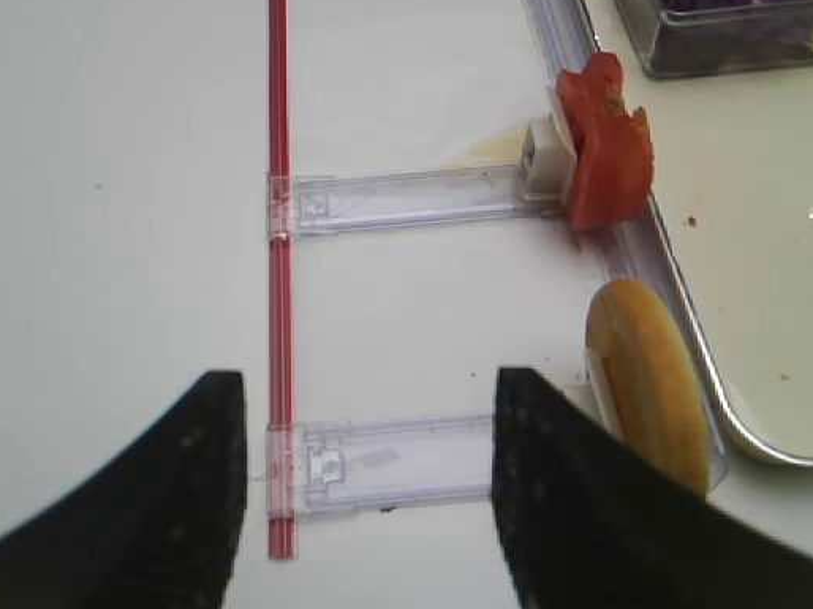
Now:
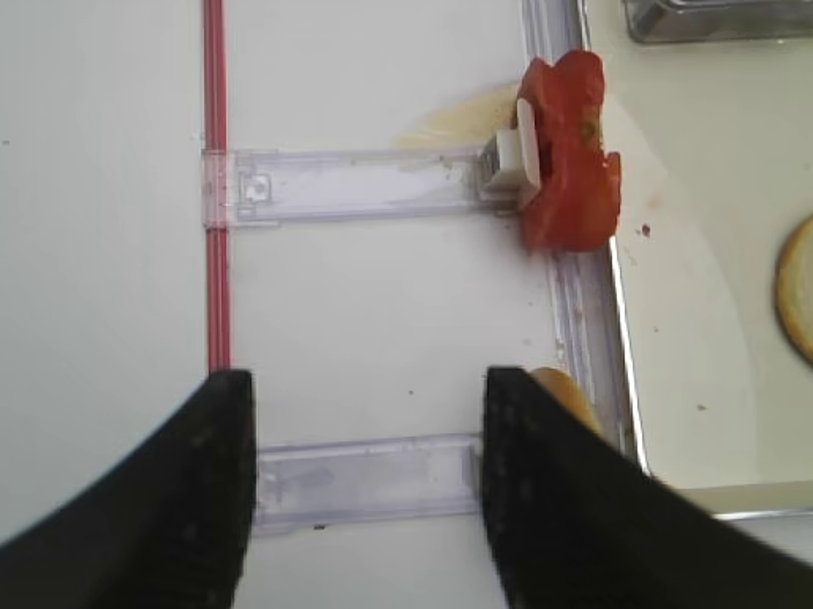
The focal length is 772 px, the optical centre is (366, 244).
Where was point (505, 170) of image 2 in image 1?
[541, 149]
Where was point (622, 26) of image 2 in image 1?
[638, 69]
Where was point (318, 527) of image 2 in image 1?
[385, 510]
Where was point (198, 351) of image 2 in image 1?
[260, 346]
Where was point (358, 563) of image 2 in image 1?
[428, 545]
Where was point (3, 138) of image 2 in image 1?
[96, 181]
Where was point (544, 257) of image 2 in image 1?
[594, 251]
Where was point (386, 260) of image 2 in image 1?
[439, 258]
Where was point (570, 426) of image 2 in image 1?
on the gripper
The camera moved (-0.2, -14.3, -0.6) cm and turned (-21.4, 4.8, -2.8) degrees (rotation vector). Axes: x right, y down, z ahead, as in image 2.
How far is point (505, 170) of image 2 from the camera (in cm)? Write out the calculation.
In image 1: (541, 149)
Lens distortion: small
Corrected for the turn = (541, 149) rotated by (21.4, -4.8, 2.8) degrees = (503, -160)
Parallax in y = -160 - 170 = -330 px
Pixels from centre = -160 - 244 = -404 px
Depth = (focal length · move down - pixels from centre · move ahead) / parallax = (772 · (-14.3) - (-404) · (-0.6)) / (-330) = (-11039.6 - 242.4) / (-330) = -11282 / (-330) = 34.2 cm
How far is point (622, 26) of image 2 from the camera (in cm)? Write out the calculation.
In image 1: (638, 69)
Lens distortion: small
Corrected for the turn = (638, 69) rotated by (21.4, -4.8, 2.8) degrees = (623, -254)
Parallax in y = -254 - 26 = -280 px
Pixels from centre = -254 - 244 = -498 px
Depth = (focal length · move down - pixels from centre · move ahead) / parallax = (772 · (-14.3) - (-498) · (-0.6)) / (-280) = (-11039.6 - 298.8) / (-280) = -11338.4 / (-280) = 40.5 cm
